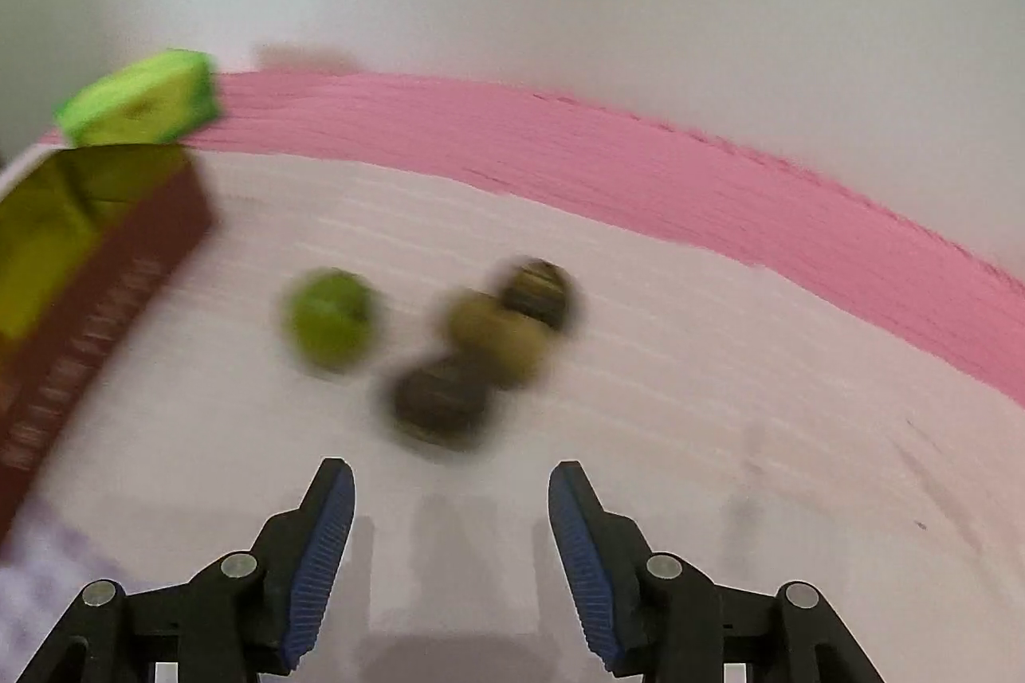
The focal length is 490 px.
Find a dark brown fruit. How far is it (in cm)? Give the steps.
Position in the image: (536, 288)
Opposite edges: (508, 276), (574, 307)
Size in the image = √((574 − 508)² + (307 − 276)²) = 73 px
Actual size ≈ 2.9 cm
Depth = focal length × actual size / size in the image = 490 × 2.9 / 73 = 19.5 cm
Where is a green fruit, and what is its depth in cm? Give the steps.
Position in the image: (333, 305)
Opposite edges: (328, 370), (332, 269)
Size in the image = √((332 − 328)² + (370 − 269)²) = 101 px
Actual size ≈ 3.8 cm
Depth = focal length × actual size / size in the image = 490 × 3.8 / 101 = 18.4 cm
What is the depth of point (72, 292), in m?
0.162
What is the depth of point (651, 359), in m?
0.193
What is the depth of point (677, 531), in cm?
14.7
